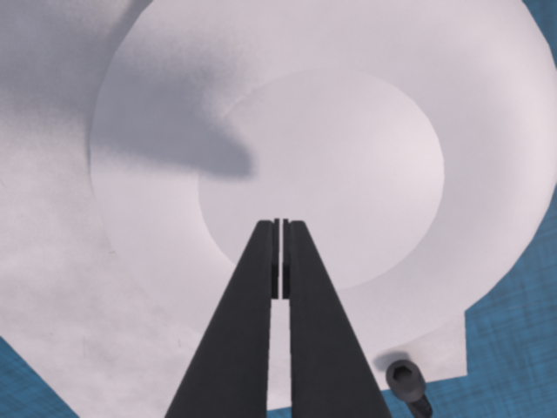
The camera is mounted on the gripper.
<question>The bolt seen at x=409, y=387 — how far ahead of the fingertips along the approach axis?</question>
<answer>~2.6 cm</answer>
<question>Which way is the plate seen at x=330, y=145 from the gripper, left or right?</question>
<answer>Right</answer>
<question>In the image from the wrist camera, what shift lines the gripper up on the bolt seen at x=409, y=387?</question>
<answer>8.6 cm right, 13.6 cm down</answer>
